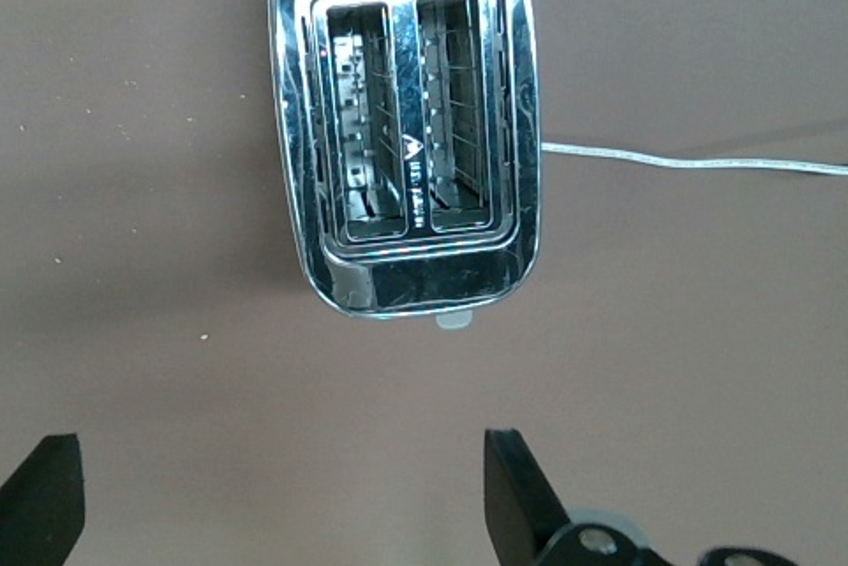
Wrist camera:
how far do my fingers have to go to hit the toaster at pixel <402, 104>, each way
Report lengths in inches.
right 2.2 in / up 3.3 in / forward 9.9 in
